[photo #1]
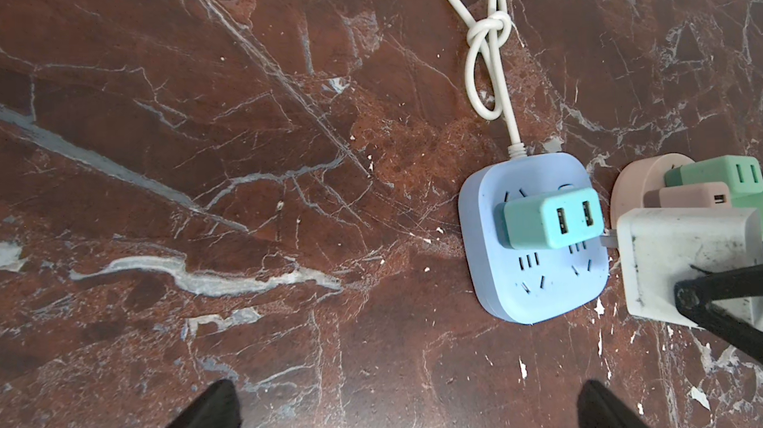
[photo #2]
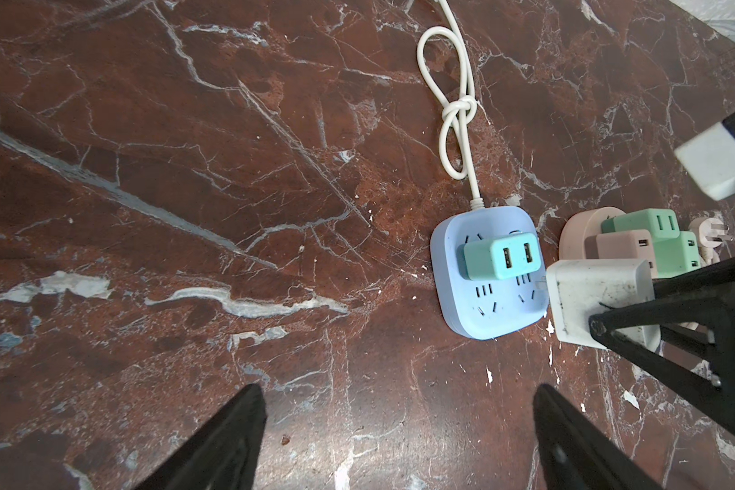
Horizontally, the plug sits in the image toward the right.
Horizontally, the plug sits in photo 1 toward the right.
